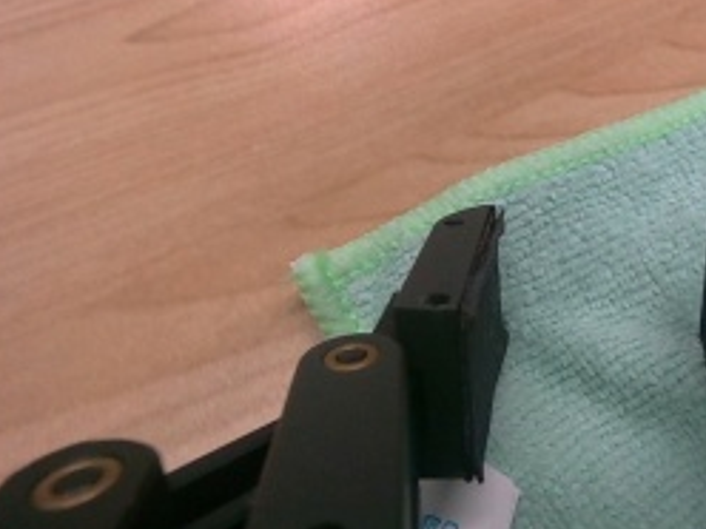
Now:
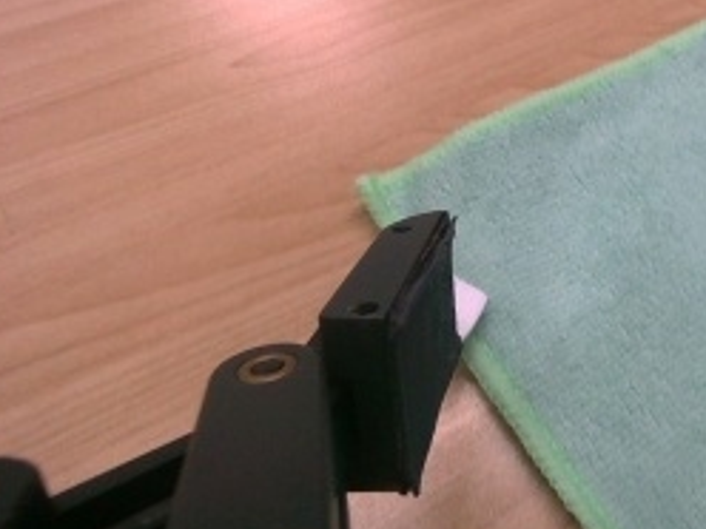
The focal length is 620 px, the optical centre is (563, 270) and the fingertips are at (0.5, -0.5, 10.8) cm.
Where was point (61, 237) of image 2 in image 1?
out of view
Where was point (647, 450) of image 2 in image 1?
out of view
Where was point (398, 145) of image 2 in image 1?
[382, 183]
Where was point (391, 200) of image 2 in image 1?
[349, 294]
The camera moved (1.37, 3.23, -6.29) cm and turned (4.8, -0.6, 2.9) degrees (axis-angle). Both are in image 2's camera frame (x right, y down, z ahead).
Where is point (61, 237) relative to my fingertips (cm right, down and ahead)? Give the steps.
In image 1: out of view, so can't triangulate
Depth by eye ≈ 15.8 cm
Right of the camera ≈ -13.0 cm
Down from the camera ≈ -0.9 cm
Offset = (right, down, depth) − fingertips = (-13.0, -0.9, 15.8) − (0.5, -0.5, 10.8) = (-13.5, -0.4, 5.0) cm
If I closed now, would that point be between the fingertips? no
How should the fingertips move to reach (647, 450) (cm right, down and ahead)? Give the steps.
In image 1: out of view, so can't triangulate
Depth by eye ≈ 14.6 cm
Right of the camera = (x − centre x) × depth ÷ focal length = (647 − 563) × 14.6 ÷ 620 = 2.0 cm
Down from the camera = (y − centre y) × depth ÷ focal length = (450 − 270) × 14.6 ÷ 620 = 4.2 cm
Offset = (right, down, depth) − fingertips = (2.0, 4.2, 14.6) − (0.5, -0.5, 10.8) = (1.5, 4.7, 3.8) cm
If I closed now, would that point be between the fingertips? no
